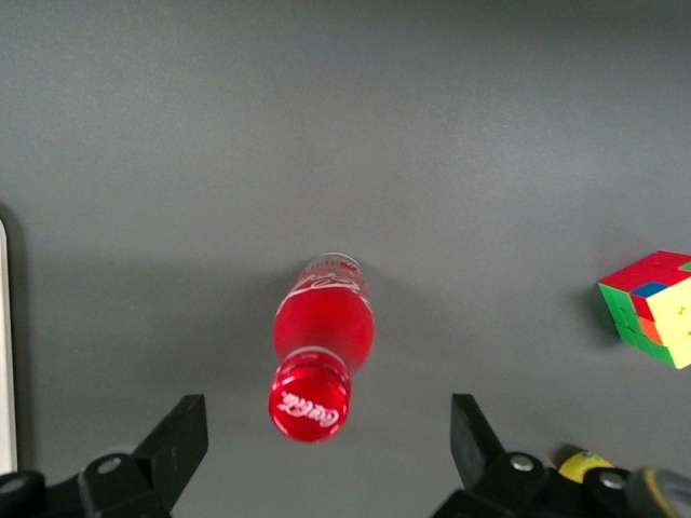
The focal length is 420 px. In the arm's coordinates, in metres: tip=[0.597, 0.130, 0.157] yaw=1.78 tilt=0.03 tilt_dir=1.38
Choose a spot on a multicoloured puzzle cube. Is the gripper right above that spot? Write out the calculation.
Multicoloured puzzle cube: pixel (650, 308)
Going straight down, the gripper lands at: (324, 402)
Error right in the image ≈ 0.215 m
Error up in the image ≈ -0.003 m
Image right, in the arm's axes = (cos(yaw), sin(yaw)) = (cos(1.78), sin(1.78)) = (-0.208, 0.978)
Image up, in the arm's axes = (-sin(yaw), cos(yaw)) = (-0.978, -0.208)
Move = error right × image right + error up × image up = 0.215 × (-0.208, 0.978) + (-0.003) × (-0.978, -0.208) = (-0.042, 0.211) m
Target = tip + move = (0.597, 0.130) + (-0.042, 0.211) = (0.555, 0.341) m
Distance to move = √((-0.042)² + 0.211²) = 0.215 m
Lined up (within 0.02 m)? 0.215 ≥ 0.02, so no
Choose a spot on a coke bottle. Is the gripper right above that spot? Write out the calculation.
Coke bottle: pixel (321, 345)
Going straight down, the gripper lands at: (324, 402)
Error right in the image ≈ -0.001 m
Error up in the image ≈ 0.019 m
Image right, in the arm's axes = (cos(yaw), sin(yaw)) = (cos(1.78), sin(1.78)) = (-0.208, 0.978)
Image up, in the arm's axes = (-sin(yaw), cos(yaw)) = (-0.978, -0.208)
Move = error right × image right + error up × image up = -0.001 × (-0.208, 0.978) + 0.019 × (-0.978, -0.208) = (-0.018, -0.005) m
Target = tip + move = (0.597, 0.130) + (-0.018, -0.005) = (0.579, 0.125) m
Distance to move = √((-0.018)² + (-0.005)²) = 0.019 m
Lined up (within 0.02 m)? 0.019 < 0.02, so yes
